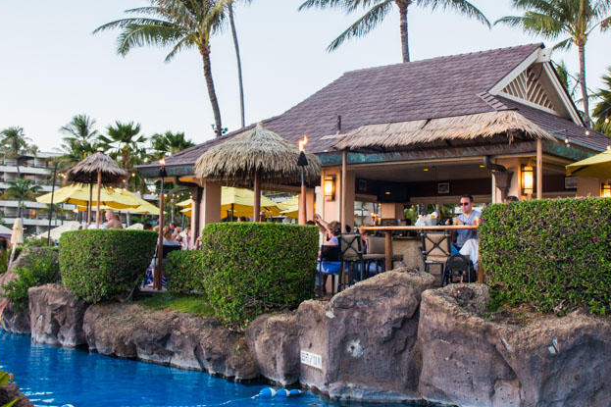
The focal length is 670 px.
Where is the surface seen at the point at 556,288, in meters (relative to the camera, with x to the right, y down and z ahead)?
(2.91, 0.99, 7.69)

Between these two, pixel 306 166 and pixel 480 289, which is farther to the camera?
pixel 306 166

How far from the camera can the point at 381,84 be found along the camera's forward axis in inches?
664

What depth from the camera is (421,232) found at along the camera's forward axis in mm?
10721

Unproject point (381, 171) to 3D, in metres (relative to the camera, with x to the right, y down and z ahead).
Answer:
(1.79, -0.76, 15.51)

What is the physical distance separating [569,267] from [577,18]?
2313 cm

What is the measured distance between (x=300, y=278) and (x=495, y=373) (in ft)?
11.5

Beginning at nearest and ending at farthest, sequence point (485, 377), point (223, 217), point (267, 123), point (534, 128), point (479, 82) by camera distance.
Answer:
point (485, 377) → point (534, 128) → point (479, 82) → point (267, 123) → point (223, 217)

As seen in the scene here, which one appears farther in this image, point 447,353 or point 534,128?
point 534,128

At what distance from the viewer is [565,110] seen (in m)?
16.4

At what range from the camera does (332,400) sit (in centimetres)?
867

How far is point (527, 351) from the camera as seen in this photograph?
7.30 m

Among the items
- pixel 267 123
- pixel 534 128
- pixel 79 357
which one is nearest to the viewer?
pixel 534 128

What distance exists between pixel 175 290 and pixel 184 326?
221 cm

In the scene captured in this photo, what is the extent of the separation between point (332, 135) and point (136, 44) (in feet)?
46.6

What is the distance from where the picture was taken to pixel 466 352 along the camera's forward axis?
781 cm

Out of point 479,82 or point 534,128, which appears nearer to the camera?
point 534,128

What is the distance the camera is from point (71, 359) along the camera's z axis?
1189 centimetres

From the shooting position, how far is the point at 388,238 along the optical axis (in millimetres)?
10627

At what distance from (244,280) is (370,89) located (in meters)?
8.38

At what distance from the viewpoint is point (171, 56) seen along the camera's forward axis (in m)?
27.8

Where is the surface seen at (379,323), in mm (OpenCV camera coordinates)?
(944, 1533, 8565)

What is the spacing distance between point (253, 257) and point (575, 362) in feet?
15.4
